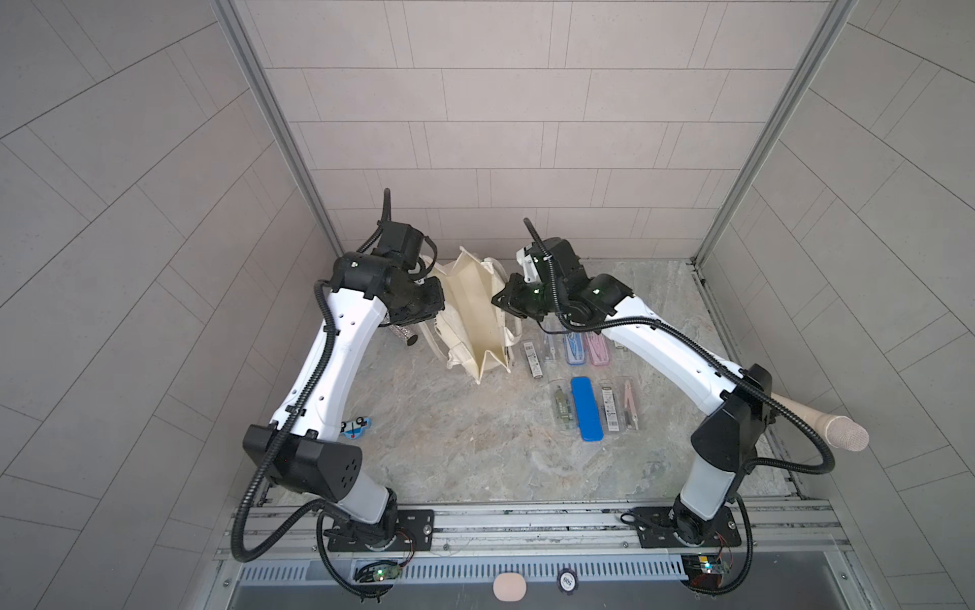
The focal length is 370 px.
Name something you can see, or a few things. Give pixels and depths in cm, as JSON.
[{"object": "clear compass case with barcode", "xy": [610, 396], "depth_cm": 90.3}, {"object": "clear case with pink insert", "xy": [631, 414], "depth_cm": 88.1}, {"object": "pink round pad", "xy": [510, 587], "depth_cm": 66.1}, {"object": "black poker chip", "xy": [567, 581], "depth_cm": 68.3}]
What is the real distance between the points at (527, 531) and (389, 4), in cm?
107.0
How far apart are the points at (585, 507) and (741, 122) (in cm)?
95.8
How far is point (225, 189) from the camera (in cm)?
75.0
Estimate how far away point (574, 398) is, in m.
0.915
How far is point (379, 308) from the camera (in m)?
0.492
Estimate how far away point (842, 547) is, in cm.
71.5
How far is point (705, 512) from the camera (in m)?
0.611
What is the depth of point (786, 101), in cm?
84.6
